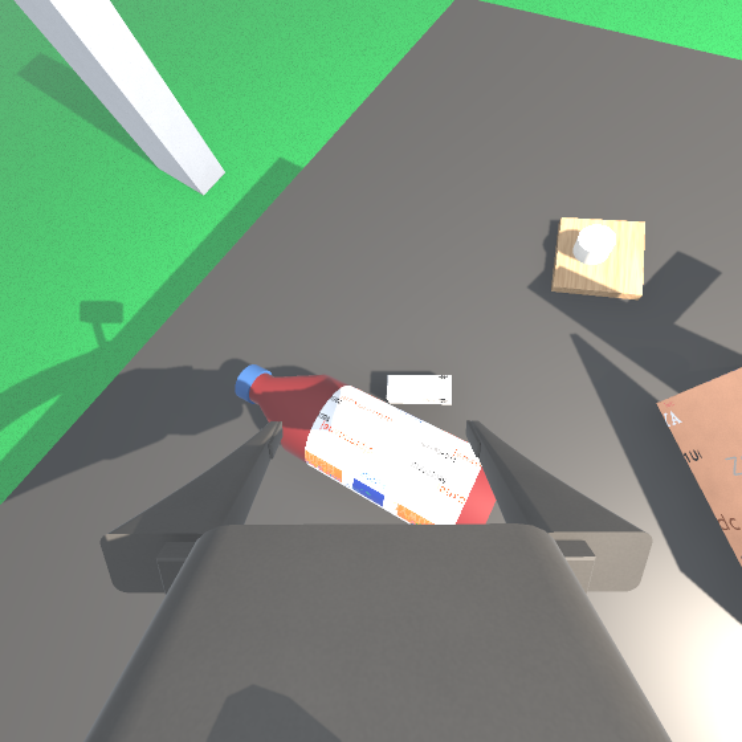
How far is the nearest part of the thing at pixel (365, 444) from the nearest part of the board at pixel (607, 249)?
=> 0.157 m
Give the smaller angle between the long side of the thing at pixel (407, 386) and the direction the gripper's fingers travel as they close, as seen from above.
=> 4 degrees
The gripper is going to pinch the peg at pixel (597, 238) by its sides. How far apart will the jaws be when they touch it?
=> 0.028 m
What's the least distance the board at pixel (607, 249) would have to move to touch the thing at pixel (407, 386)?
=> 0.117 m
